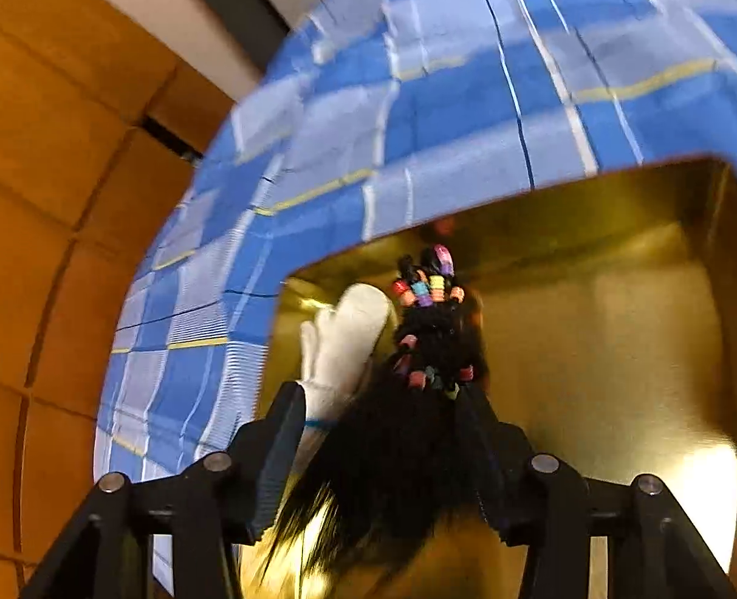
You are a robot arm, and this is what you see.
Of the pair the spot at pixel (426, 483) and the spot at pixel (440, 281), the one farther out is the spot at pixel (440, 281).
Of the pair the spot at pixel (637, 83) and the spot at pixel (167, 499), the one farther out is the spot at pixel (637, 83).
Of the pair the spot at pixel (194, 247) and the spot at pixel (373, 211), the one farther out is the spot at pixel (194, 247).
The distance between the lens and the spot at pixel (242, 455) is 8cm.
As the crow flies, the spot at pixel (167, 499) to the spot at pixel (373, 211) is 25cm.
